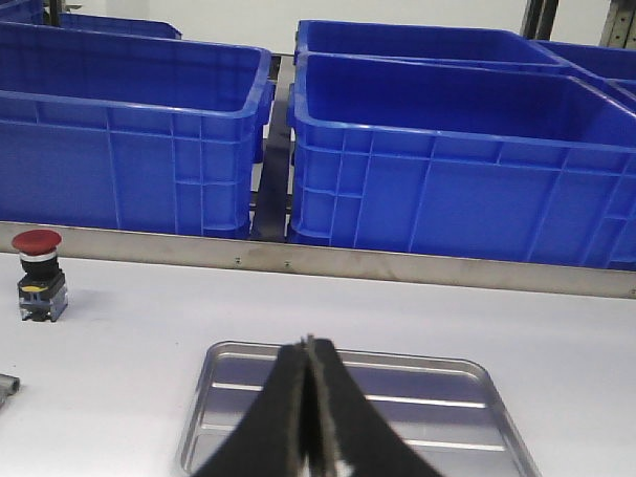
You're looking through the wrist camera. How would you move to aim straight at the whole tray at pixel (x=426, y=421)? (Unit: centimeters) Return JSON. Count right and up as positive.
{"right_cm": 9.2, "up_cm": -19.2}

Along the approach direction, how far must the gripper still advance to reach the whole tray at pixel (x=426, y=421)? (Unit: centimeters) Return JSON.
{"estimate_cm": 21.8}

